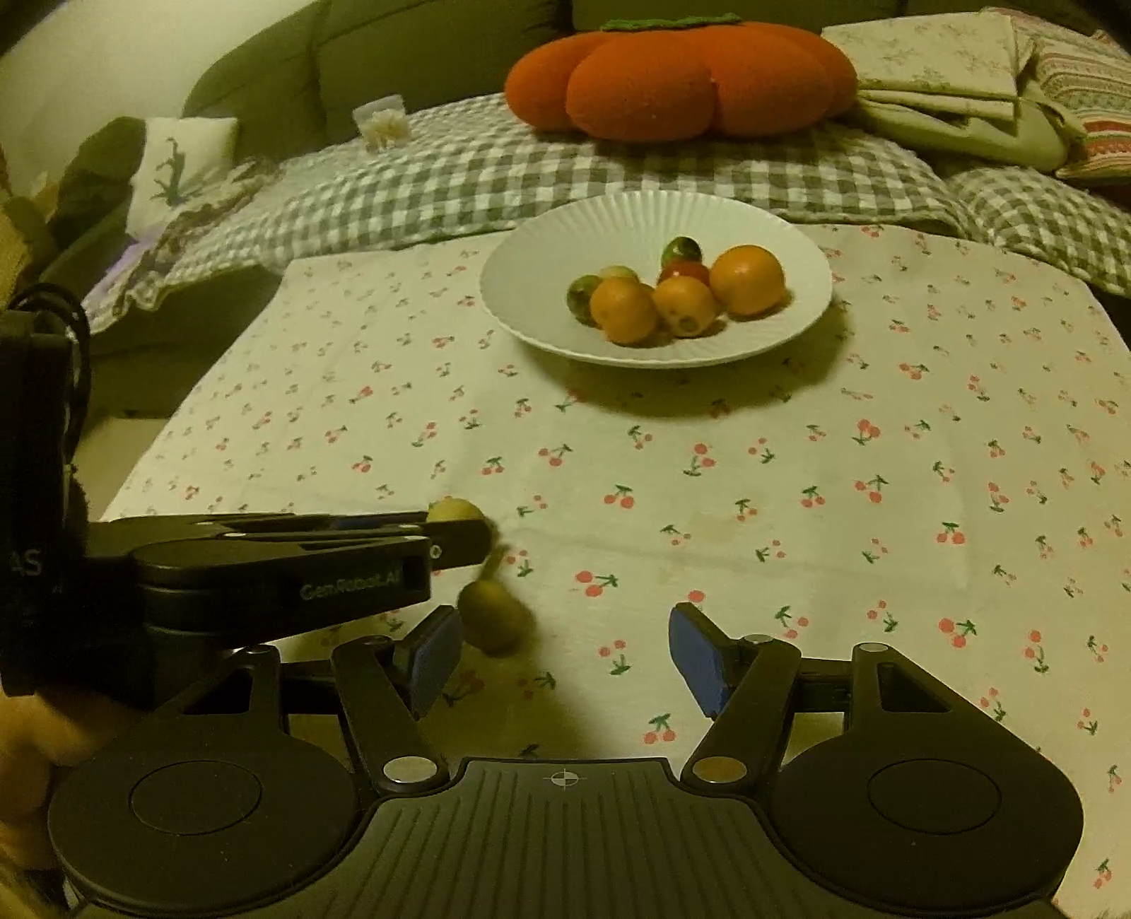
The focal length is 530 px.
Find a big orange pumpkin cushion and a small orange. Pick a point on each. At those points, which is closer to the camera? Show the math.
Big orange pumpkin cushion: pixel (748, 78), depth ≈ 31.0 cm
Small orange: pixel (622, 307), depth ≈ 25.2 cm
Depths: 25.2 < 31.0
Answer: small orange
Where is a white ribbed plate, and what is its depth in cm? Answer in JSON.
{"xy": [622, 227], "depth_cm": 34.5}
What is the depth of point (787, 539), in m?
0.202
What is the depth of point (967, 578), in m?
0.170
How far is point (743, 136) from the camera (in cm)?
38.1
